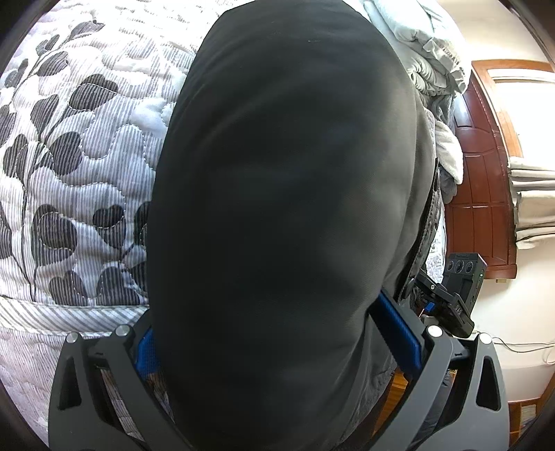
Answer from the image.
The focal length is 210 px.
the surface at [322, 144] camera distance - 5.4 centimetres.
the surface at [394, 207] distance from lens - 6.6 centimetres.
the surface at [400, 129] distance from the surface at [443, 221] - 116.2 centimetres.
the surface at [383, 256] distance to camera - 6.7 centimetres.
the surface at [96, 250] depth (from camera) - 6.8 centimetres.
camera-to-surface at [346, 302] distance - 6.2 centimetres.
